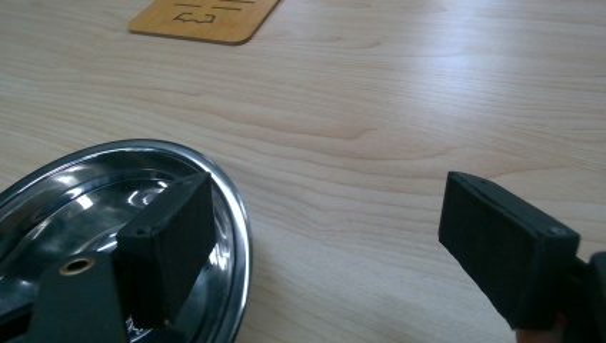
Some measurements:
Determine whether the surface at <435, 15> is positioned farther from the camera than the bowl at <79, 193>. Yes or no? yes
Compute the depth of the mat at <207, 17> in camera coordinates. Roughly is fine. 31 cm
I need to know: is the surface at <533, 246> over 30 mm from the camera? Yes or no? yes
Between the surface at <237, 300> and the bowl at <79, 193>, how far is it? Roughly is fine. 12 cm
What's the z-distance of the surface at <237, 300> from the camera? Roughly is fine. 11 cm
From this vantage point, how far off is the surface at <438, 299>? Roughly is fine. 14 cm
